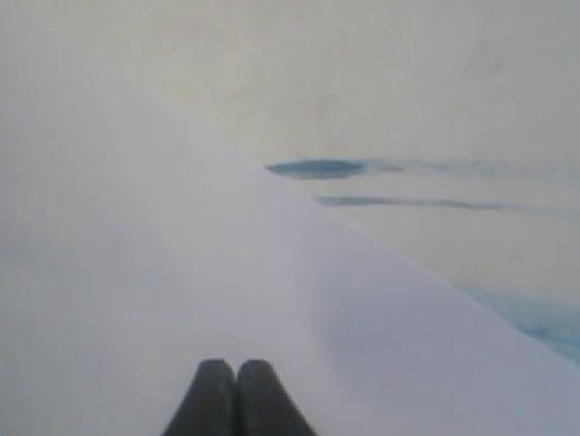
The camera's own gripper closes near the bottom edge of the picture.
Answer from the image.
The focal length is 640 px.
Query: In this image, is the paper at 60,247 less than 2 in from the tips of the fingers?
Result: No.
